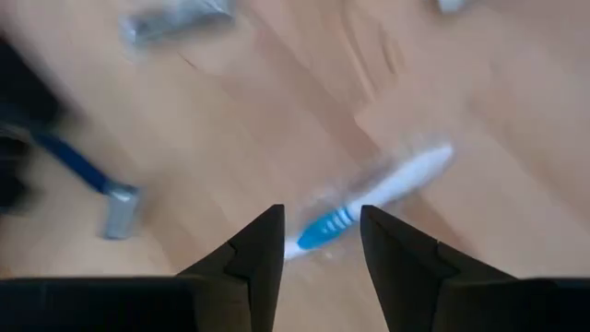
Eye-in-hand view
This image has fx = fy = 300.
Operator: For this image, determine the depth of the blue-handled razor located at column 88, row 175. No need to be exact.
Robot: Roughly 20 centimeters from the viewpoint.
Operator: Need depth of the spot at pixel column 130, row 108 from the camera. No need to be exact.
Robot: About 20 centimeters from the camera.
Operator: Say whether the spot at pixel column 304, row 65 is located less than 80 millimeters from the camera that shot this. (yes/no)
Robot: No
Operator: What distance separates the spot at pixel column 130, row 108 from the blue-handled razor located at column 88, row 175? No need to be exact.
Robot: Around 5 centimeters.
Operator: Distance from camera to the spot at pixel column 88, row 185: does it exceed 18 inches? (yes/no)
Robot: No
